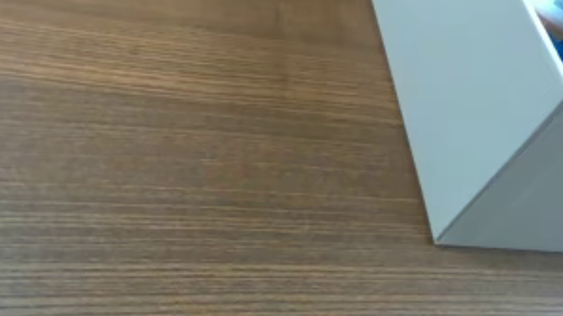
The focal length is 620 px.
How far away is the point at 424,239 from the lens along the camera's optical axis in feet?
0.90

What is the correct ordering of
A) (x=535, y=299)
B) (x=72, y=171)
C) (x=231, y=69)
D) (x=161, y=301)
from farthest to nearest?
(x=231, y=69) → (x=535, y=299) → (x=72, y=171) → (x=161, y=301)

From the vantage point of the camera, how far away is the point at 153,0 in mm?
322

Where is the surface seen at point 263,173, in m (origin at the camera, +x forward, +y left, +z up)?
(0.273, 0.008, -0.006)

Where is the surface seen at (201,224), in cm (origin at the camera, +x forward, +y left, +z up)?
(25.1, 3.3, -2.7)

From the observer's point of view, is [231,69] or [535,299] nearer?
[535,299]

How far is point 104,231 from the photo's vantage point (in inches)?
9.38

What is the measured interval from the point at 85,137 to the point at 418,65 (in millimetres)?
159

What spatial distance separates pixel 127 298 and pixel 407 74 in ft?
0.57

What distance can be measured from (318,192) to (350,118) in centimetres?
5.0

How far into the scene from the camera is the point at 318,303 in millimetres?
243

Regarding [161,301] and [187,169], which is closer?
[161,301]

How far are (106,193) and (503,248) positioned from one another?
0.17 meters

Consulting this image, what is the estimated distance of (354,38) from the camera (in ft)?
1.13

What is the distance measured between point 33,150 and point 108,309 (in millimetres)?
76

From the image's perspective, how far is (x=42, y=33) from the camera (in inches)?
11.37

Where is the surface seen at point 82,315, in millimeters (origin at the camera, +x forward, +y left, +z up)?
(217, 70, -55)

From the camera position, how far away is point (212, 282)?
237 mm

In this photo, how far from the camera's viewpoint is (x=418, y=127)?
29.4 cm

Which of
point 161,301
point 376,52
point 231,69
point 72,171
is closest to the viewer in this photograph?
point 161,301

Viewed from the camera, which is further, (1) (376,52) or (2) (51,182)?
(1) (376,52)

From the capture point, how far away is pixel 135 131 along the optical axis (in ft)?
0.88

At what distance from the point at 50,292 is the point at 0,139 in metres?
0.07
